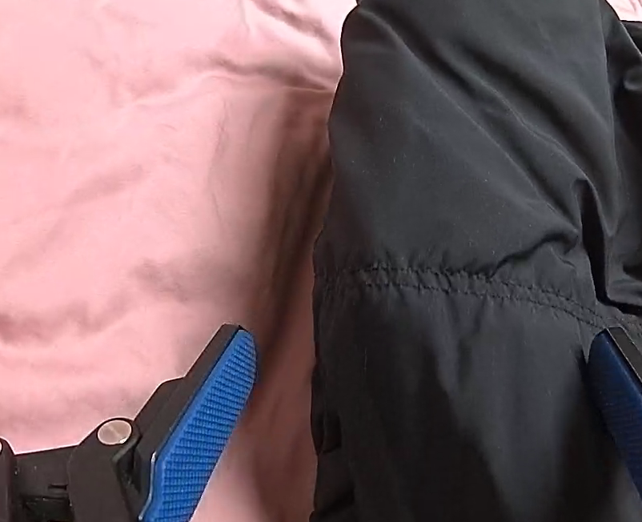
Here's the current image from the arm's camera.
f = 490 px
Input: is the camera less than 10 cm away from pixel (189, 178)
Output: No
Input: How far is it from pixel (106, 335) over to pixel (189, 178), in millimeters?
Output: About 83 mm apart.
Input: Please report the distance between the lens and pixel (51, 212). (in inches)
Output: The depth is 7.6 in.
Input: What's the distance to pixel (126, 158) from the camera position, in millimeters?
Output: It's about 221 mm away.
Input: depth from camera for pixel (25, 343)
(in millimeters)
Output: Somewhere near 165 mm.
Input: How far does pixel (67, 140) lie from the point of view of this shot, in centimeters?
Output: Close to 21.2 cm.
